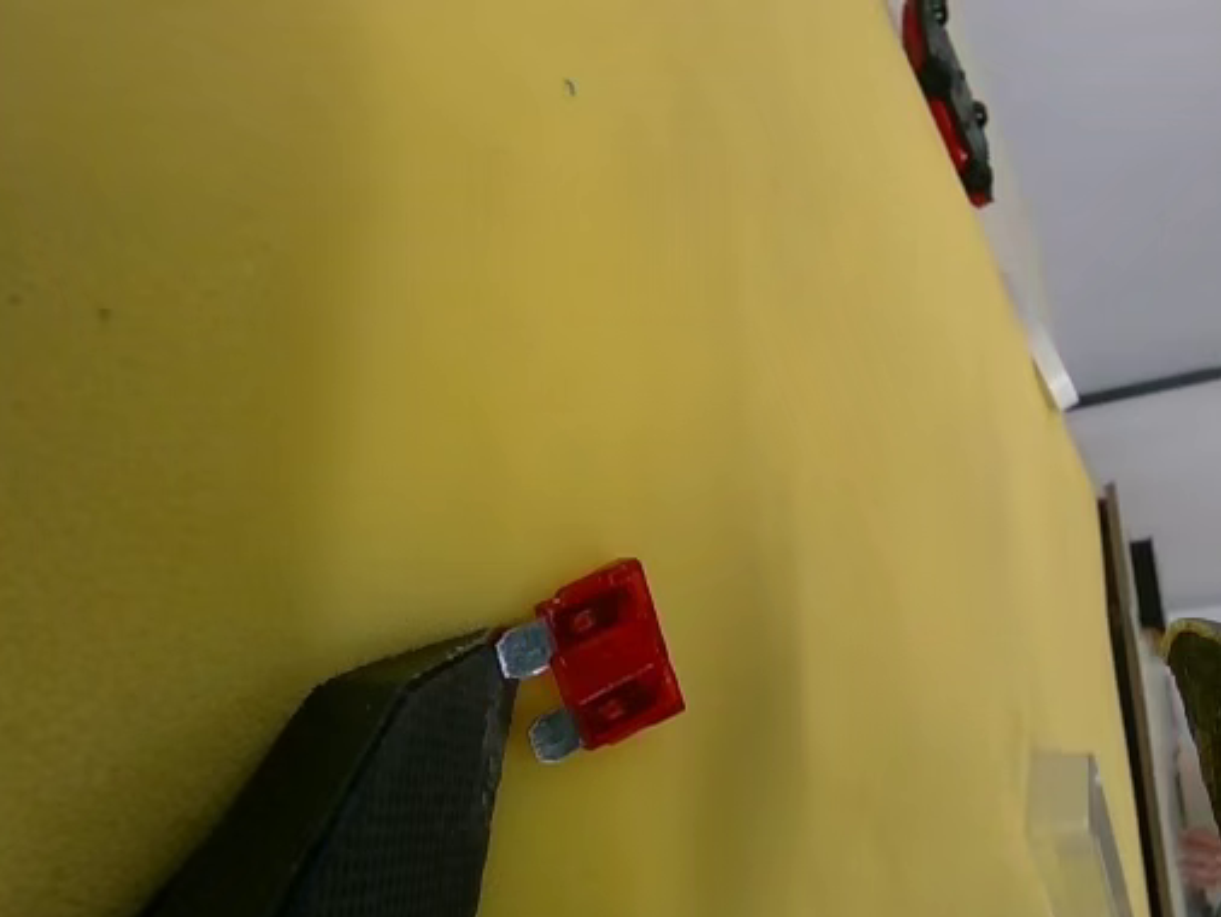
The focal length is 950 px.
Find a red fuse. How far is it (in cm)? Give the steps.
Position in the image: (594, 633)
Edges: (561, 589), (621, 739)
Apparent span = sqrt((621 - 561)^2 + (739 - 589)^2) = 162 px
True span ≈ 1.8 cm
Depth = focal length * true span / apparent span = 950 * 1.8 / 162 = 10.6 cm
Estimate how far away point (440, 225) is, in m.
0.106
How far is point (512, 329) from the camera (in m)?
0.115
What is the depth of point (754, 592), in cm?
16.1
